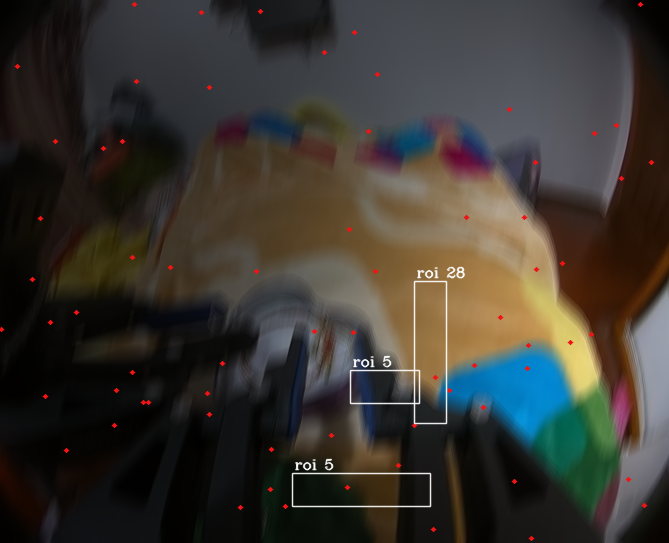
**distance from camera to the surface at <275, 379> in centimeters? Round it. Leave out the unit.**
8

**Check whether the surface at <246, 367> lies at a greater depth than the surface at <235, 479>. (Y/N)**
Y

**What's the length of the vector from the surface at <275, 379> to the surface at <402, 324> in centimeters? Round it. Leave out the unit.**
12

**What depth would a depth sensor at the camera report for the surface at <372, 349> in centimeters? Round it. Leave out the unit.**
10

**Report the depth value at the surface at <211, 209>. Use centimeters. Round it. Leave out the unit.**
45

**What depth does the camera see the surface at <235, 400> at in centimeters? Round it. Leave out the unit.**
7

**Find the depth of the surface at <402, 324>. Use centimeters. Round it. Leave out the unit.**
18

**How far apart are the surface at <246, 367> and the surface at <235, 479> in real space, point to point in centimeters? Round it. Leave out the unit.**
12

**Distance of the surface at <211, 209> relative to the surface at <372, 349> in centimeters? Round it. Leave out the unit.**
45

